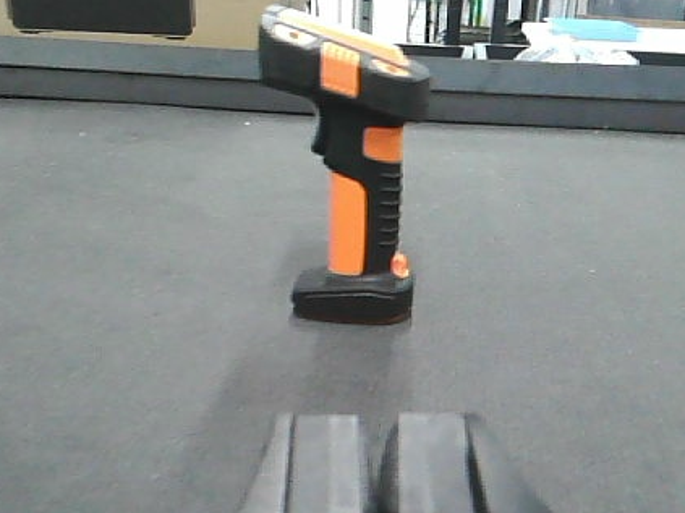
In this image, which is closer: the spot at <465, 91> or the spot at <344, 394>?
spot at <344, 394>
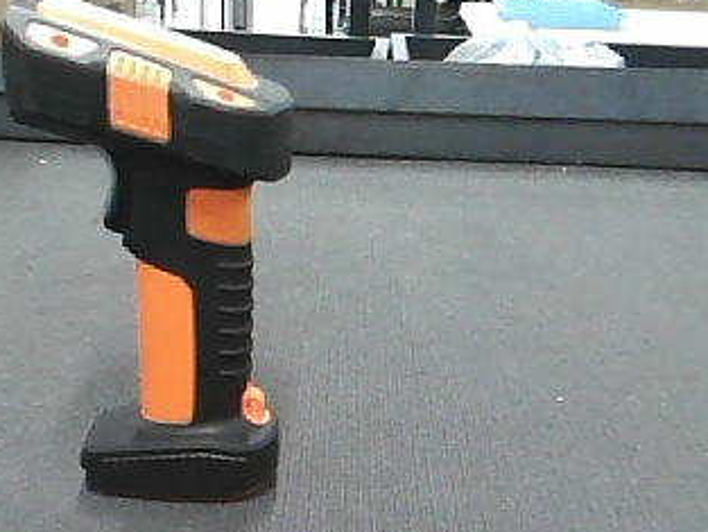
In this image, which is closer: the spot at <143, 66> or the spot at <663, 73>?
spot at <143, 66>
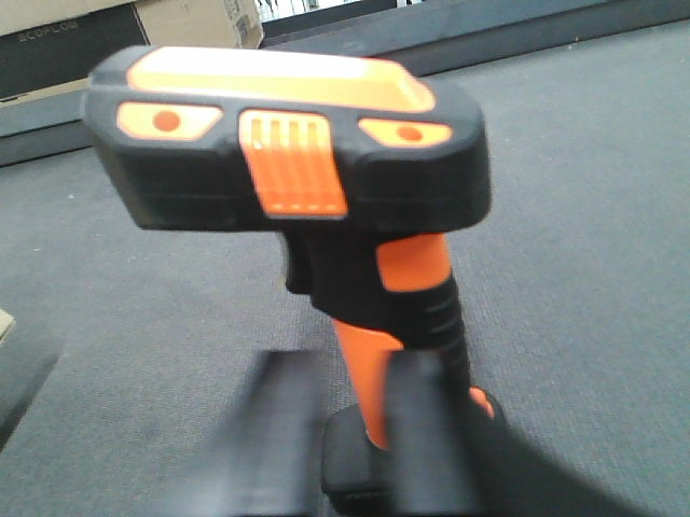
In this image, which is closer: the spot at <226, 57> or the spot at <193, 274>?
spot at <226, 57>
